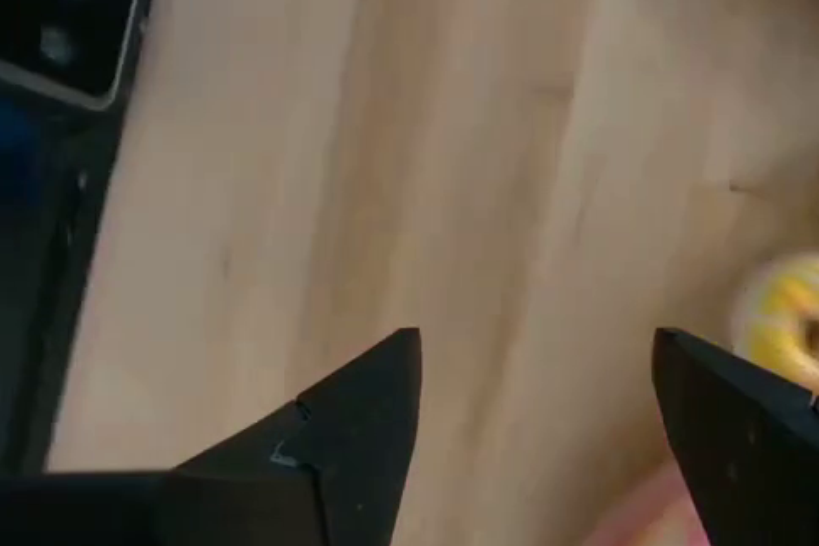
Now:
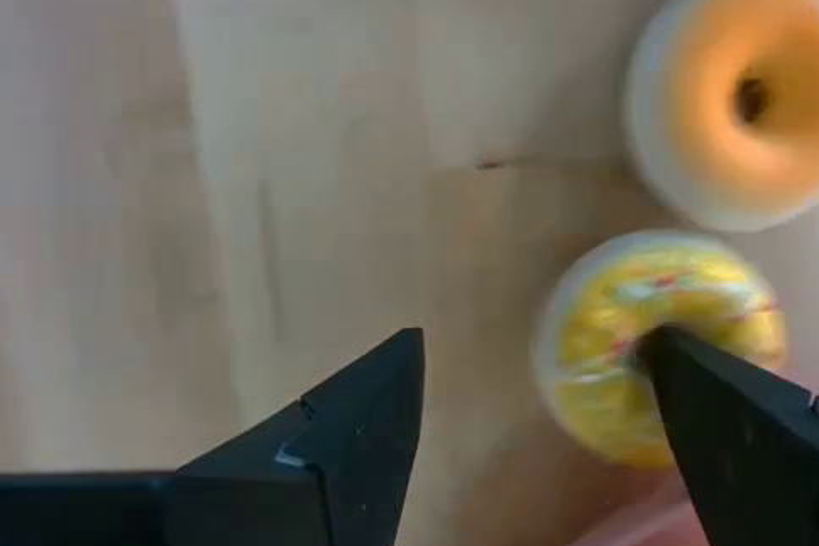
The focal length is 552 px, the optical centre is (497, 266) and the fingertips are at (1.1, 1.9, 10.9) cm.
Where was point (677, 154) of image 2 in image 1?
out of view
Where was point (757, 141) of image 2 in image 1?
out of view
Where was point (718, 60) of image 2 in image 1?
out of view
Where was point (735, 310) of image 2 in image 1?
out of view
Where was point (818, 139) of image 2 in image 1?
out of view
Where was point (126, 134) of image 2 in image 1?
[524, 100]
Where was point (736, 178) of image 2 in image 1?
out of view
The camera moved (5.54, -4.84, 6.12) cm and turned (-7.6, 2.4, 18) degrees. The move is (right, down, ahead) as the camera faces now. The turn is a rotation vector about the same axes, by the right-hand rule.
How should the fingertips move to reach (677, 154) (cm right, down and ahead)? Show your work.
Same point in image 1: out of view, so can't triangulate
Depth by eye: about 9.6 cm
Right of the camera = (x - centre x) * depth / focal length = (677 - 497) * 9.6 / 552 = 3.1 cm
Down from the camera = (y - centre y) * depth / focal length = (154 - 266) * 9.6 / 552 = -1.9 cm
Offset = (right, down, depth) - fingertips = (3.1, -1.9, 9.6) - (1.1, 1.9, 10.9) = (2.0, -3.8, -1.3) cm
Between the fingers? no
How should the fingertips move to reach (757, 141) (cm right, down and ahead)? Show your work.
Same point in image 1: out of view, so can't triangulate
Depth by eye: about 9.4 cm
Right of the camera = (x - centre x) * depth / focal length = (757 - 497) * 9.4 / 552 = 4.4 cm
Down from the camera = (y - centre y) * depth / focal length = (141 - 266) * 9.4 / 552 = -2.1 cm
Offset = (right, down, depth) - fingertips = (4.4, -2.1, 9.4) - (1.1, 1.9, 10.9) = (3.3, -4.0, -1.5) cm
Between the fingers? no
